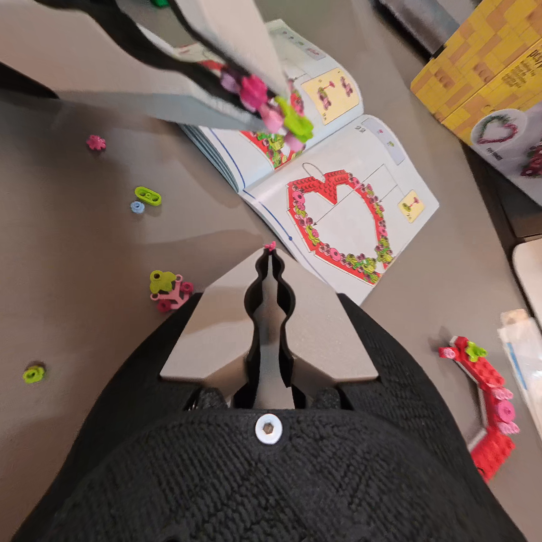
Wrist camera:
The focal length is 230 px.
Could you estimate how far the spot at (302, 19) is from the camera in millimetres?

242

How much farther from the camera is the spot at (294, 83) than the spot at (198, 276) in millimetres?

44

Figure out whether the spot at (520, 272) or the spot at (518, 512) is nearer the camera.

spot at (518, 512)

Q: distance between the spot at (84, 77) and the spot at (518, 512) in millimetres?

361

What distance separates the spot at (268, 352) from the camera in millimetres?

150

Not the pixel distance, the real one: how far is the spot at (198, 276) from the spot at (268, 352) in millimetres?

68

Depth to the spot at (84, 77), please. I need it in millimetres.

62

